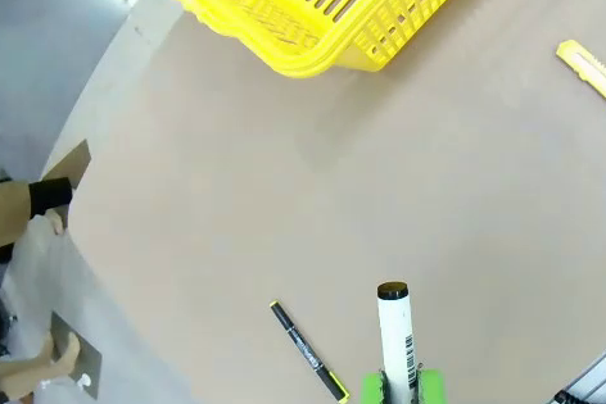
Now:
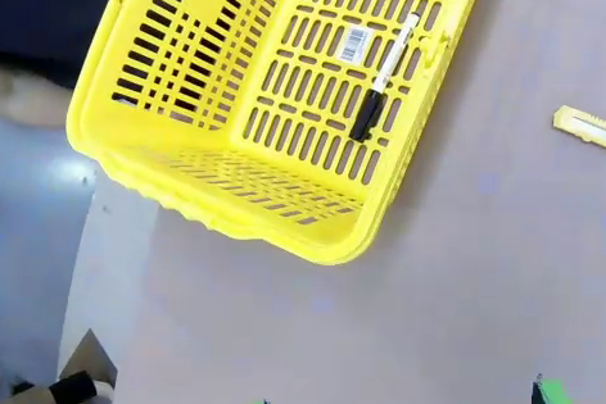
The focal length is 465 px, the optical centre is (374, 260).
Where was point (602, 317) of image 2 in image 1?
[540, 246]
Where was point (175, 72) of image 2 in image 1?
out of view
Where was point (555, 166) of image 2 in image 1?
[544, 90]
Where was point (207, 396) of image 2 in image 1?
[160, 202]
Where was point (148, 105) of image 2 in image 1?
out of view
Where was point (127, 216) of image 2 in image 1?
[155, 42]
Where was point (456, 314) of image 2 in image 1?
[404, 191]
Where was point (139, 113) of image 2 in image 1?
out of view
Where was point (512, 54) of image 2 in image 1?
out of view
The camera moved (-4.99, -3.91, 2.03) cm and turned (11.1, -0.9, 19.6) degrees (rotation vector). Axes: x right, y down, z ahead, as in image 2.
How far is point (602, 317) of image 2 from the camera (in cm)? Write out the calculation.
Match in image 1: (540, 246)
Lens distortion: too large to triangulate
Depth by eye ≈ 39.2 cm
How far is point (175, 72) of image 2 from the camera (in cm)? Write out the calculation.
Match in image 1: out of view, so can't triangulate
Depth by eye ≈ 36.4 cm
